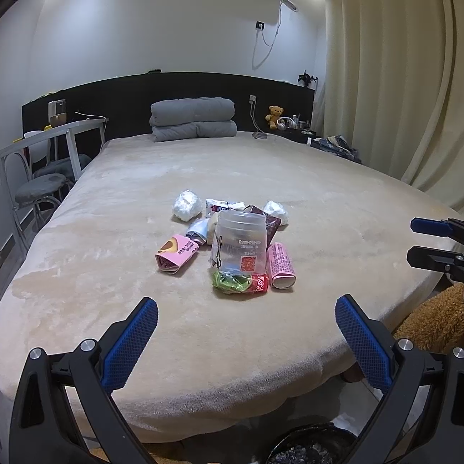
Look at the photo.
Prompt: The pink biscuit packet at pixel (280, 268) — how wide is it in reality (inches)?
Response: ~1.3 inches

